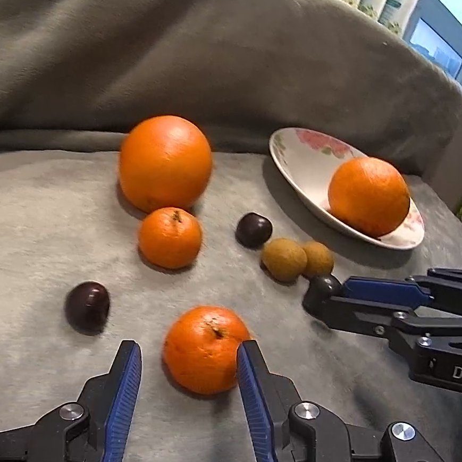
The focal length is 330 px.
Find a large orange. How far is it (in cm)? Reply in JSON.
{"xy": [164, 158], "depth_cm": 18.7}
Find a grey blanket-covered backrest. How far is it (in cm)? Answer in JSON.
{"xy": [49, 31], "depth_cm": 16.7}
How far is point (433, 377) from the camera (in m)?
0.101
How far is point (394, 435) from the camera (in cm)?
6.1
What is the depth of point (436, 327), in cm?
11.5
